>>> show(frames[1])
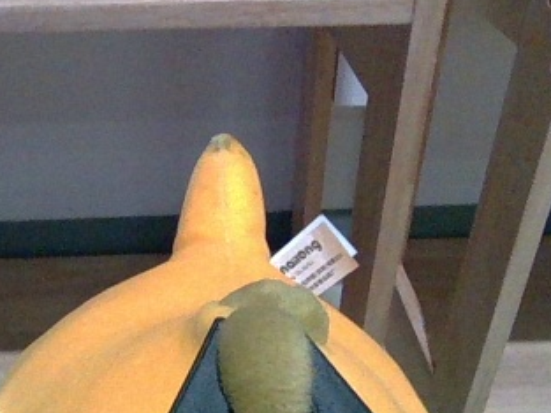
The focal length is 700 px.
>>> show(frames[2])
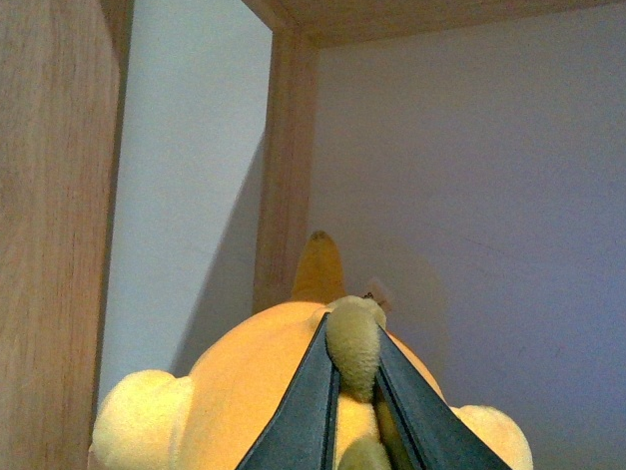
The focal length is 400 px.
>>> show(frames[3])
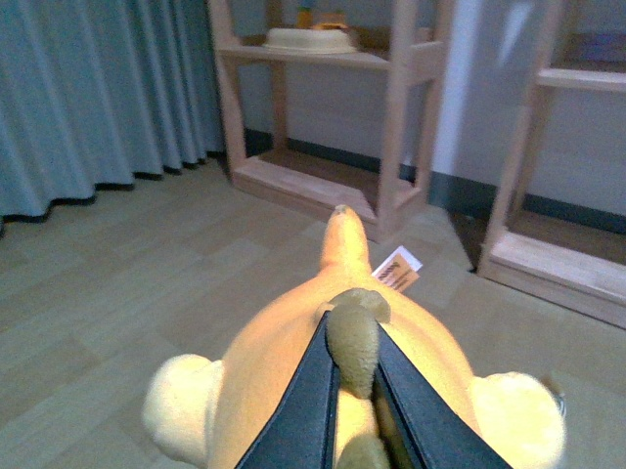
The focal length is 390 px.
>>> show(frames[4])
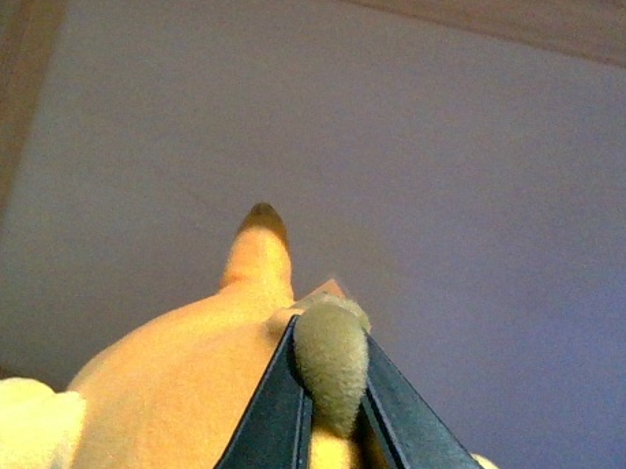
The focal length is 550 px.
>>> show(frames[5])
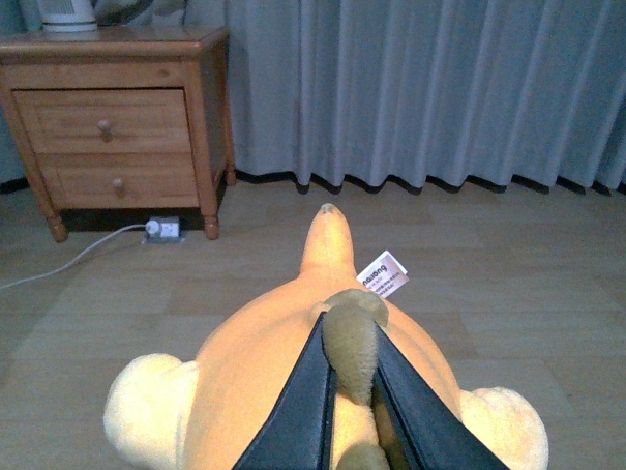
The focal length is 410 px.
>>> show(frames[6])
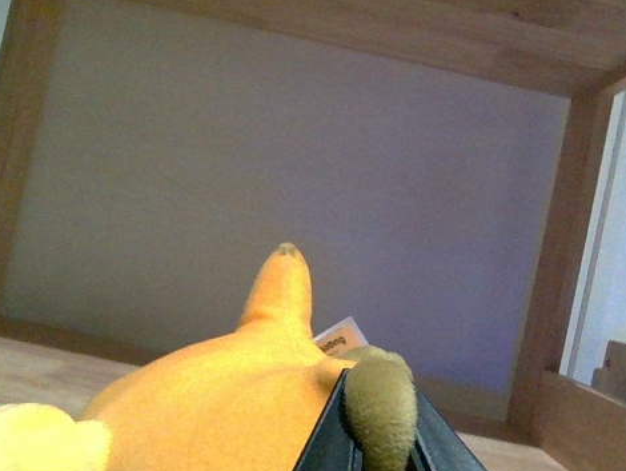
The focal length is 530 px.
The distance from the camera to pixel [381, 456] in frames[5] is 76 millimetres.
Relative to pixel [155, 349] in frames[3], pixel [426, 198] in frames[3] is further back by 583 millimetres.
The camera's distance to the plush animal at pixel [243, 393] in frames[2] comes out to 113 millimetres.
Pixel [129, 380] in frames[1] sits 124 millimetres from the camera.
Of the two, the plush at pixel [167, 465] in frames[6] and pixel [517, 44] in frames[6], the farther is pixel [517, 44] in frames[6].
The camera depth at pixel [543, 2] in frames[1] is 403 millimetres.
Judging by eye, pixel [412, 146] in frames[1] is 461 millimetres from the camera.
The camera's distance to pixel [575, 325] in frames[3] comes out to 855 millimetres.
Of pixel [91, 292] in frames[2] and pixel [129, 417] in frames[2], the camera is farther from pixel [91, 292] in frames[2].
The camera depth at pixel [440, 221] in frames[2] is 373 millimetres.
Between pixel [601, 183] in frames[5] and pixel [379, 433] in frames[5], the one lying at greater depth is pixel [601, 183] in frames[5].
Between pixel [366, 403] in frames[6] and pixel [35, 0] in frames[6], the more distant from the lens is pixel [35, 0] in frames[6].
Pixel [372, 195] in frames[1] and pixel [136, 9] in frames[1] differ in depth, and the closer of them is pixel [136, 9] in frames[1].
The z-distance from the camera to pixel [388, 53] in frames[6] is 595 millimetres.
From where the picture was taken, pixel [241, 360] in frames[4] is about 120 millimetres away.
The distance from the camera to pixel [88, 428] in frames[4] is 131 millimetres.
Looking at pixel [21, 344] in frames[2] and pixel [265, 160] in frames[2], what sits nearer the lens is pixel [21, 344] in frames[2].
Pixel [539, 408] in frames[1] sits 716 millimetres from the camera.
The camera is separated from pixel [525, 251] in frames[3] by 1040 millimetres.
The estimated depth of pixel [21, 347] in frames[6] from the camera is 484 millimetres.
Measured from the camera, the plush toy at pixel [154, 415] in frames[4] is 114 millimetres away.
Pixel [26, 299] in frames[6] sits 619 millimetres from the camera.
